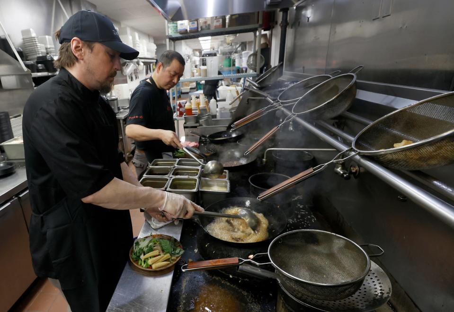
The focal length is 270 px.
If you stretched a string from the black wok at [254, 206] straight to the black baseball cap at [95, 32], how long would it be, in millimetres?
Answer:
~833 mm
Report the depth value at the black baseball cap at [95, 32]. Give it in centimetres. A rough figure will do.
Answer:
~85 cm
